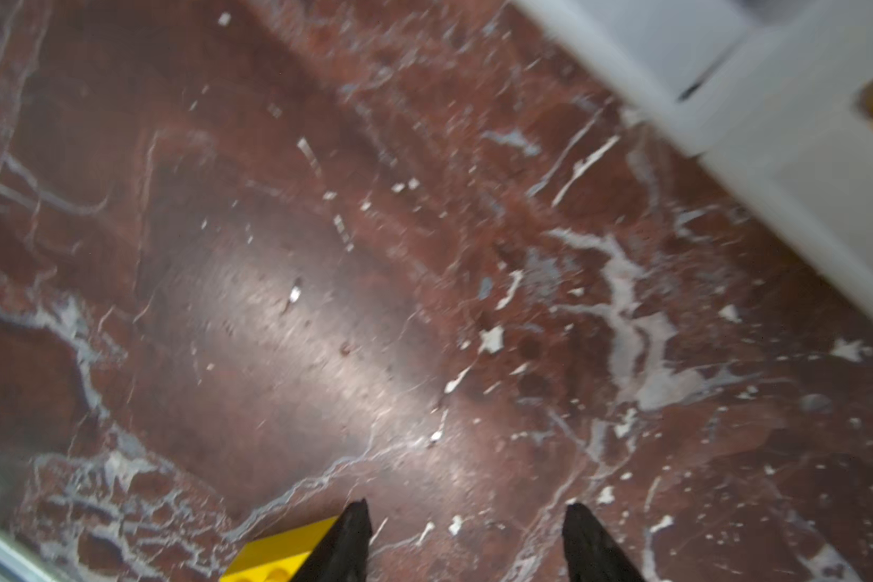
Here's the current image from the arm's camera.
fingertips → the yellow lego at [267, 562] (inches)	4
